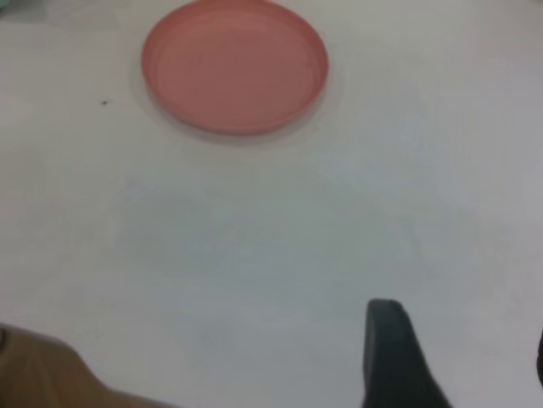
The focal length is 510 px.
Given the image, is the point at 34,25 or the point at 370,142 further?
the point at 34,25

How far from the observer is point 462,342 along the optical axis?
0.432 metres

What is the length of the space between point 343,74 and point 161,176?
0.238 metres

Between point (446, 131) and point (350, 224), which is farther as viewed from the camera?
point (446, 131)

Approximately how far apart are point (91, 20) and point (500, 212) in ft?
1.617

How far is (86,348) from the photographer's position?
41.3 cm

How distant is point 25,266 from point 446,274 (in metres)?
0.367

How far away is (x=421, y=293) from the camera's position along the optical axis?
45.2 centimetres

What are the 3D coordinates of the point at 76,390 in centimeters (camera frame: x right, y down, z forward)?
(-14.4, 13.9, 39.6)

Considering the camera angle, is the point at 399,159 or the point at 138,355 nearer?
the point at 138,355

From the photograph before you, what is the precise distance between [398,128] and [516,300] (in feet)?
0.671

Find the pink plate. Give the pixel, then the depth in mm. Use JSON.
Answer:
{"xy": [235, 65], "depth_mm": 577}

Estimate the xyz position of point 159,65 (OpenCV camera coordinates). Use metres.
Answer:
(-0.117, -0.156, 0.568)

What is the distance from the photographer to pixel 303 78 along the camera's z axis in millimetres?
572

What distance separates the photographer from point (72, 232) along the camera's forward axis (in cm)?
46.4

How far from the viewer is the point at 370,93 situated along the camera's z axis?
1.871 ft

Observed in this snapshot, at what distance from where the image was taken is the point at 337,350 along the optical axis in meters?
0.422

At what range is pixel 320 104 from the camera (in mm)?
558
